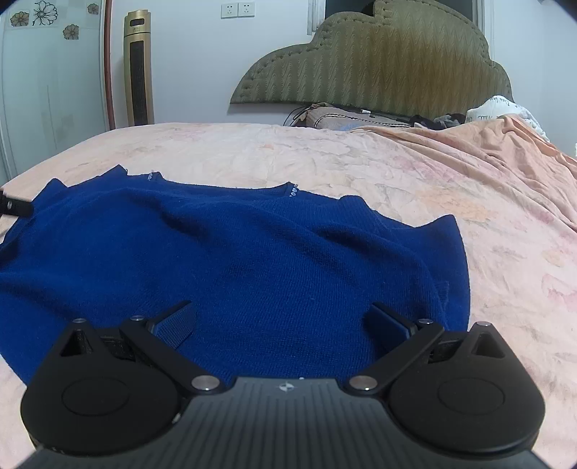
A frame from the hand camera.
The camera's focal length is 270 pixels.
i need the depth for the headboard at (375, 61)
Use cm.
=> Approximately 110.2 cm
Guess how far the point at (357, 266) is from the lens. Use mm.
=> Approximately 169 mm
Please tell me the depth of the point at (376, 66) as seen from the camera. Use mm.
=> Approximately 1119 mm
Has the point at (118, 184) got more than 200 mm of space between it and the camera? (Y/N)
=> Y
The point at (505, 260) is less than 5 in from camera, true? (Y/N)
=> N
